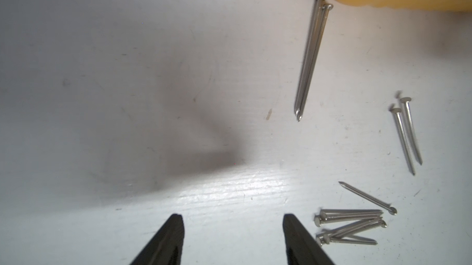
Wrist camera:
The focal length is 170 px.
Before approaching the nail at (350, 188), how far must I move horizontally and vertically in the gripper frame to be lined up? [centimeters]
Go 10.0 centimeters right and 2.7 centimeters down.
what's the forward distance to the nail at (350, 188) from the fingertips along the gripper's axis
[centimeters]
Around 4.9 centimeters to go.
